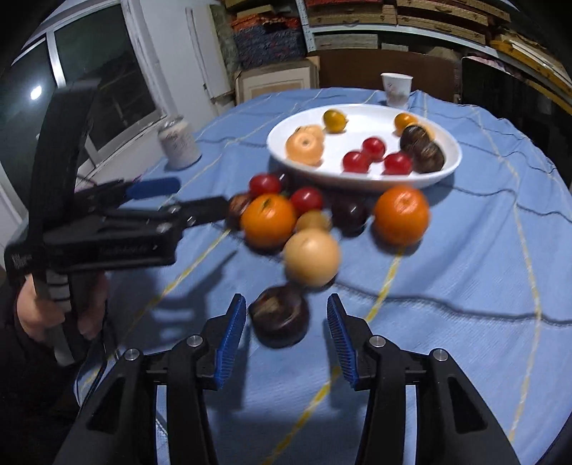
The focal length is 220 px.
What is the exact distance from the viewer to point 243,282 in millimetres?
175

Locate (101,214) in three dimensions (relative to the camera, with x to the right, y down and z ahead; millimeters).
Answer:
(-100, -16, 86)

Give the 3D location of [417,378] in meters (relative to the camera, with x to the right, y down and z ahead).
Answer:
(0.050, 0.051, 0.061)

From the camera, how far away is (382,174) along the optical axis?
0.217 metres

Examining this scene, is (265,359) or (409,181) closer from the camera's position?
(265,359)

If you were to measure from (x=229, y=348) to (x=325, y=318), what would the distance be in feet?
0.258

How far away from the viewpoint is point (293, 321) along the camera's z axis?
0.125 m

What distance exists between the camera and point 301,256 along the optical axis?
14.5cm

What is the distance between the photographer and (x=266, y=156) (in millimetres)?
310

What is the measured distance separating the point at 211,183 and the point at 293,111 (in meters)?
0.302

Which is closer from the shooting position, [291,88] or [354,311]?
[354,311]

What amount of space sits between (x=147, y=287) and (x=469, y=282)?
289 mm

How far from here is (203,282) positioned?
182mm

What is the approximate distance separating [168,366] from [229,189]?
234 millimetres

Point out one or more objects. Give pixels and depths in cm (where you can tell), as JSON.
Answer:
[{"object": "white oval plate", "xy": [282, 140]}, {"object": "tan round fruit", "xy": [312, 257], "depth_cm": 14.2}, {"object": "paper cup", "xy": [396, 89], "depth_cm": 35.3}, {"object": "white drink can", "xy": [178, 144], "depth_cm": 32.1}]

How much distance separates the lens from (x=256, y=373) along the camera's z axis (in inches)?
4.87

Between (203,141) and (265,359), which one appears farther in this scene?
(203,141)

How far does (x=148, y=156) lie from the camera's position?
1082mm
